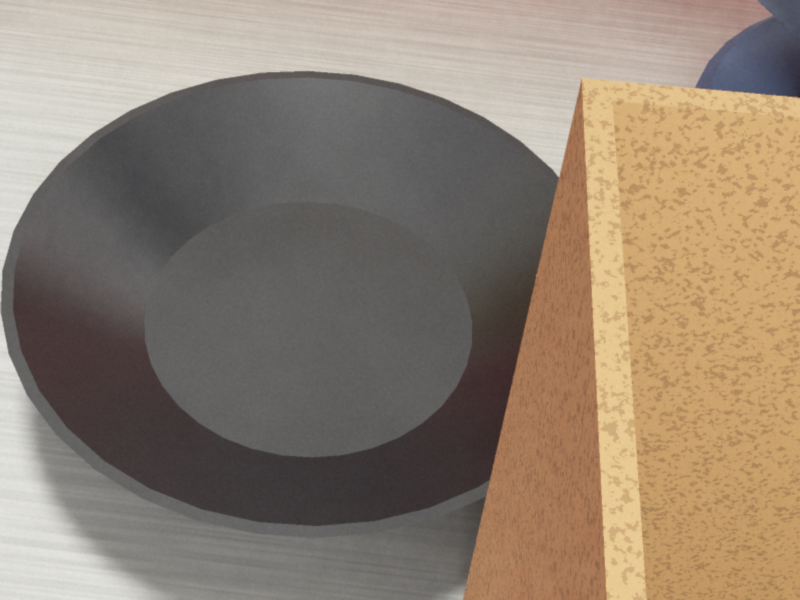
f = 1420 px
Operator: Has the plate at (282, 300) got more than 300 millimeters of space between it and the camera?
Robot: Yes
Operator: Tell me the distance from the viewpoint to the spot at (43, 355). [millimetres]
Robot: Around 344 millimeters
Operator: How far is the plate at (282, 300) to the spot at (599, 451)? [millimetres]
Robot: Around 232 millimeters
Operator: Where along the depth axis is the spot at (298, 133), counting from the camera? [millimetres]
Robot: Around 408 millimeters
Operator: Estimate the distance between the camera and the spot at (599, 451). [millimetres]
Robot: Around 156 millimeters
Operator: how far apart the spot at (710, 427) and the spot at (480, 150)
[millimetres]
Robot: Around 168 millimeters
